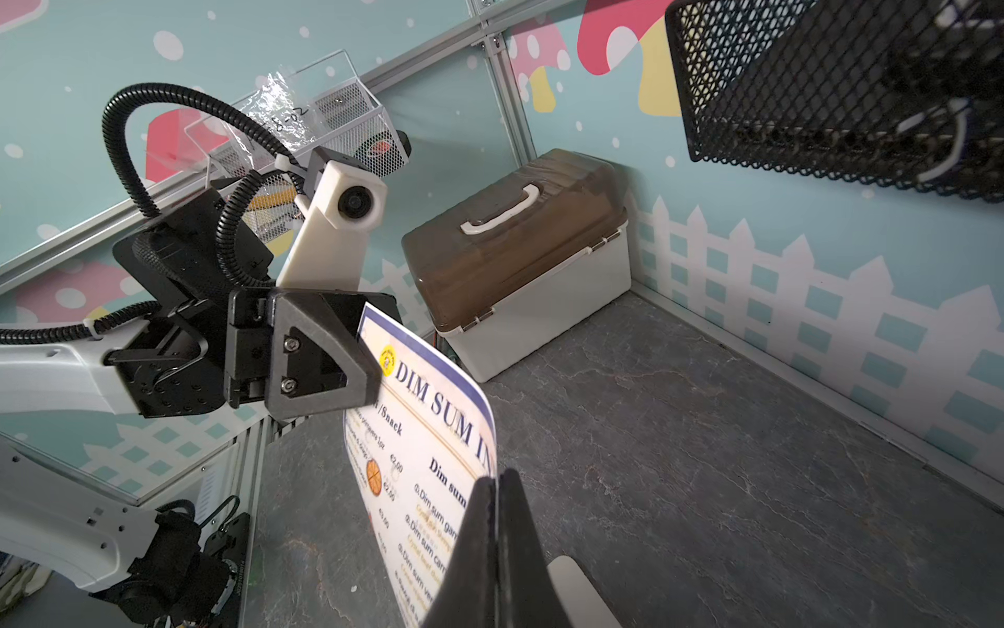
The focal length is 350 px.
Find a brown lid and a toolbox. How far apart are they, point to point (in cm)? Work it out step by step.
Brown lid: pixel (468, 267), depth ≈ 47.7 cm
Toolbox: pixel (517, 262), depth ≈ 50.0 cm
Difference in the image plane ≈ 6.9 cm
Depth difference = 50.0 − 47.7 = 2.3 cm
Distance = √(difference in the image plane² + depth difference²) = √(6.9² + 2.3²) = 7.3 cm
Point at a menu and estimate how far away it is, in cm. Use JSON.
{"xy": [420, 439], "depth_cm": 13.3}
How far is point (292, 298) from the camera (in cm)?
18.9
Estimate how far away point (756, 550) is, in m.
0.324
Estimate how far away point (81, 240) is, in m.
0.497
